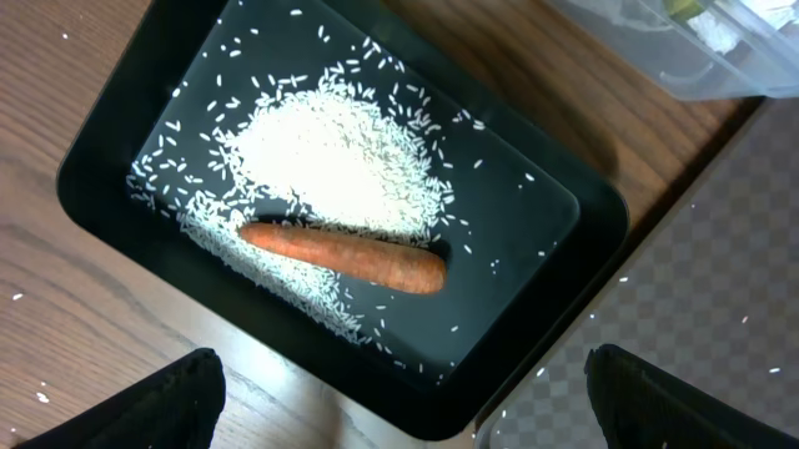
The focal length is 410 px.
distance, fingertips to the black tray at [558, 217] ... 8 in
the carrot stick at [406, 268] distance from fingertips ... 6 in
